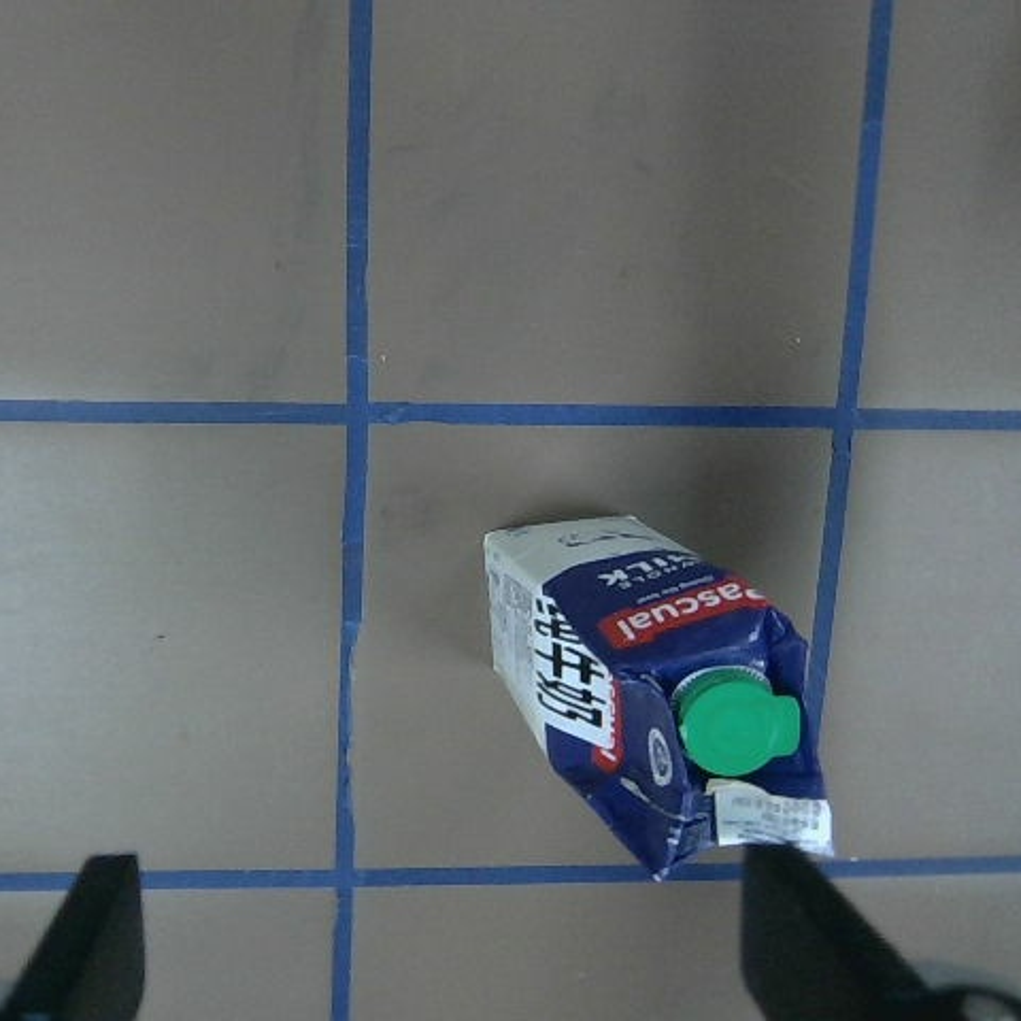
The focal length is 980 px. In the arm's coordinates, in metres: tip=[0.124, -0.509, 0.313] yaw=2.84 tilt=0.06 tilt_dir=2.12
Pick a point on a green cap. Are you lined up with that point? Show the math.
Green cap: at (737, 724)
Going straight down, the gripper lands at: (360, 545)
Error right in the picture ≈ 0.106 m
Error up in the picture ≈ -0.024 m
Picture right, in the arm's axes = (cos(yaw), sin(yaw)) = (cos(2.84), sin(2.84)) = (-0.955, 0.297)
Picture up, in the arm's axes = (-sin(yaw), cos(yaw)) = (-0.297, -0.955)
Move = error right × picture right + error up × picture up = 0.106 × (-0.955, 0.297) + (-0.024) × (-0.297, -0.955) = (-0.094, 0.054) m
Goal = tip + move = (0.124, -0.509) + (-0.094, 0.054) = (0.030, -0.455) m
Length of the move = √((-0.094)² + 0.054²) = 0.108 m
Lined up (within 0.02 m)? 0.108 ≥ 0.02, so no
